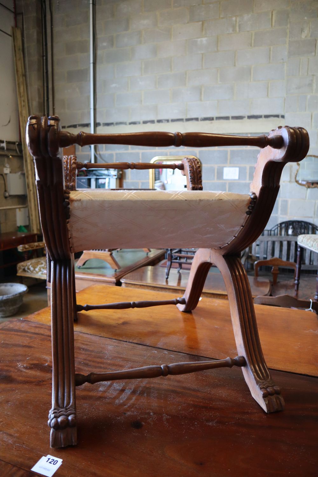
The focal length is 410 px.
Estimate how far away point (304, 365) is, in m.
1.08
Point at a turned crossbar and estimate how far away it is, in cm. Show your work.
Location: (167, 139)
Edge pixels: (58, 137), (281, 141)
Span in pixels = sqrt((281 - 58)^2 + (141 - 137)^2) = 223 px
True span: about 46.5 cm
Distance = focal length * true span / span in pixels = 410 * 46.5 / 223 = 85.5 cm
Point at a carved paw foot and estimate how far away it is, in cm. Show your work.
Location: (63, 427)
Edge pixels: (62, 409), (63, 446)
Span in pixels = sqrt((63 - 62)^2 + (446 - 409)^2) = 37 px
True span: about 7.5 cm
Distance = focal length * true span / span in pixels = 410 * 7.5 / 37 = 83.1 cm
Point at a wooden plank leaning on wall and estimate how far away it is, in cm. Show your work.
Location: (22, 124)
Edge pixels: (15, 28), (37, 232)
Span in pixels = sqrt((37 - 15)^2 + (232 - 28)^2) = 205 px
True span: about 244.5 cm
Distance = focal length * true span / span in pixels = 410 * 244.5 / 205 = 489.0 cm
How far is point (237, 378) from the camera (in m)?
1.04
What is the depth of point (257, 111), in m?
4.15
